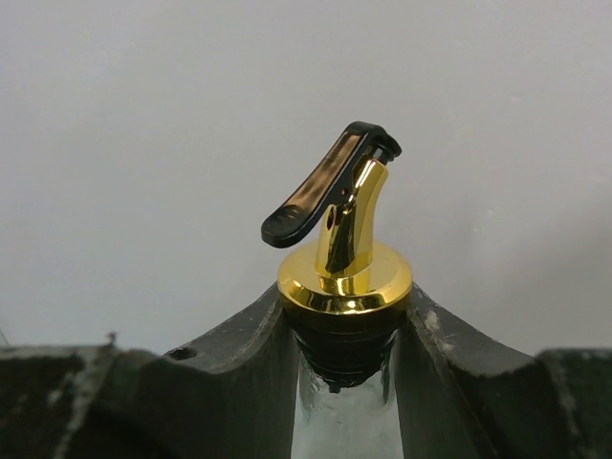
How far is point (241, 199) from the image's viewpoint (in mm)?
316

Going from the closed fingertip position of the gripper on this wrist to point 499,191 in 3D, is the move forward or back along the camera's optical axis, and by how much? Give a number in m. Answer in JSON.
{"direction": "forward", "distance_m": 0.074}

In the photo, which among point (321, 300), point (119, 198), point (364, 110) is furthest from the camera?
point (119, 198)

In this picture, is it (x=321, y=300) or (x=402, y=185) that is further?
(x=402, y=185)

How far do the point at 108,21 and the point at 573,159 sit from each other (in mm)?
312

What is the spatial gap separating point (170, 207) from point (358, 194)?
0.960ft

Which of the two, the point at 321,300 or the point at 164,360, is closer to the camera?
the point at 164,360

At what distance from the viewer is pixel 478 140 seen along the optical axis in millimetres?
216

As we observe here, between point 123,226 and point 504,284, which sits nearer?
point 504,284

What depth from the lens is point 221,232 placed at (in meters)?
0.343

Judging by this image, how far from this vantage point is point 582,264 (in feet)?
0.715

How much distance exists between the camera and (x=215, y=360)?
0.232ft

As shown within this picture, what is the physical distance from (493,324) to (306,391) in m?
0.189

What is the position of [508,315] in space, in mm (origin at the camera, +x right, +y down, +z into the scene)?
(131, 56, 255)

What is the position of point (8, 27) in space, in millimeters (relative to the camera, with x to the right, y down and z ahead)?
(-236, -161, 351)

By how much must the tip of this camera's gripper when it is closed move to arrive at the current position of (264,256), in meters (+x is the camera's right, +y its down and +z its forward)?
(-0.047, 0.004, 0.183)

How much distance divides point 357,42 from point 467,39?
59mm

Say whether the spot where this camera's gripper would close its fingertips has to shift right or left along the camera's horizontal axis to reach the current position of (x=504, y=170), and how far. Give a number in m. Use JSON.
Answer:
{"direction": "right", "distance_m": 0.095}

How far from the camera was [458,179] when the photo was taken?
9.09 inches

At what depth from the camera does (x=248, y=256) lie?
34.1 centimetres

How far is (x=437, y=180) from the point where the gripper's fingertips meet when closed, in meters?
0.119

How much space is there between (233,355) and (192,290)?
13.30 inches

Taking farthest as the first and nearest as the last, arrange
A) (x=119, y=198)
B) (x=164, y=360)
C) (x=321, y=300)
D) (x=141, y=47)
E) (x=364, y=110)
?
(x=119, y=198), (x=141, y=47), (x=364, y=110), (x=321, y=300), (x=164, y=360)

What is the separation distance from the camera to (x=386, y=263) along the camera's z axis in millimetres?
109

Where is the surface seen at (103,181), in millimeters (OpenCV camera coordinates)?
(-178, -43, 382)

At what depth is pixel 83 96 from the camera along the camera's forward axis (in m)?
0.345

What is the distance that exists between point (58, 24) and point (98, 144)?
0.091 meters
